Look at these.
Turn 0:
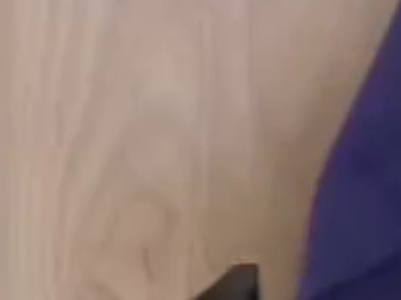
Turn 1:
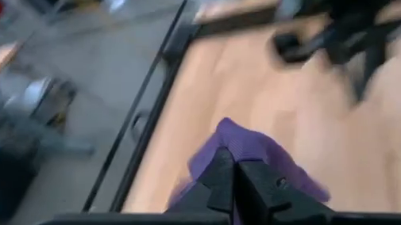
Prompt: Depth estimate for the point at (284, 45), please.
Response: About 12.7 inches from the camera.

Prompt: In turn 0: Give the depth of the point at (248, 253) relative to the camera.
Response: Around 6.2 inches.

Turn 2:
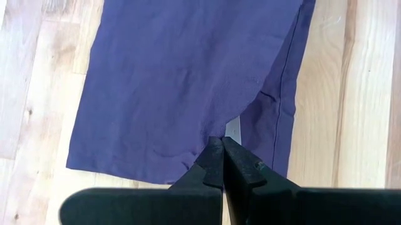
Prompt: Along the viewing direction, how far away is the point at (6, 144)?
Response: Approximately 8.7 inches.

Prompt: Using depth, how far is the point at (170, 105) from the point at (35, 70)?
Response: Close to 6.3 inches.

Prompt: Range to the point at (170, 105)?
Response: Estimated at 8.4 inches.

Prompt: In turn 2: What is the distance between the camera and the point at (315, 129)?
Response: Approximately 8.0 inches.

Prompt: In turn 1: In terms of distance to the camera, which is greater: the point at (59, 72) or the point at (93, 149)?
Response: The point at (59, 72), it's more distant.

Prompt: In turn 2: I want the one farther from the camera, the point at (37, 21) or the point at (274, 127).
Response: Farther: the point at (37, 21)

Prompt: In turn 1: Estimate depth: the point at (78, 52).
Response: Maybe 135.0 inches.

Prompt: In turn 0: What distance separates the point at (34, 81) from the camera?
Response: 6.4 inches, roughly.

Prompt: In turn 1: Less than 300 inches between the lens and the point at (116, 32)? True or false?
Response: True

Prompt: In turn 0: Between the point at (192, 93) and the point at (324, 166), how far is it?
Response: My estimate is 1.4 inches.

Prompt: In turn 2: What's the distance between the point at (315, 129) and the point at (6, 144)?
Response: It comes to 13.0 inches.

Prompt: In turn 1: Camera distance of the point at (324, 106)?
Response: Estimated at 19.6 inches.

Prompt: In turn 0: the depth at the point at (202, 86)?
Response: Maybe 6.1 inches.

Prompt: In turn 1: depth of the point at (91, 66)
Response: Estimated at 118.1 inches.

